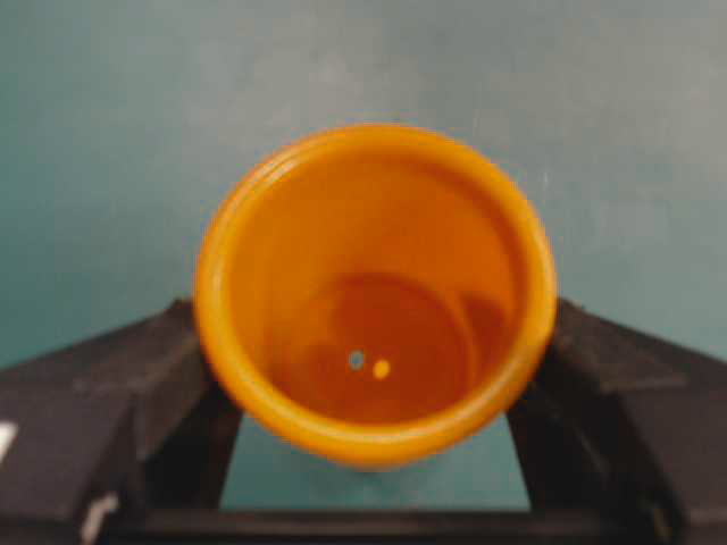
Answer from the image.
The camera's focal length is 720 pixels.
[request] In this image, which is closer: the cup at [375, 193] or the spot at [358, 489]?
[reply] The cup at [375, 193]
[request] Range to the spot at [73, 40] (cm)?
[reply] 32.1 cm
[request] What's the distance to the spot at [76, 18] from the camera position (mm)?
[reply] 325 mm
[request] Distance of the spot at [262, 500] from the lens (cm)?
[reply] 24.6 cm
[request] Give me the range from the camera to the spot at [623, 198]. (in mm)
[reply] 289 mm
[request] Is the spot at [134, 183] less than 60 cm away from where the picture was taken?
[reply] Yes
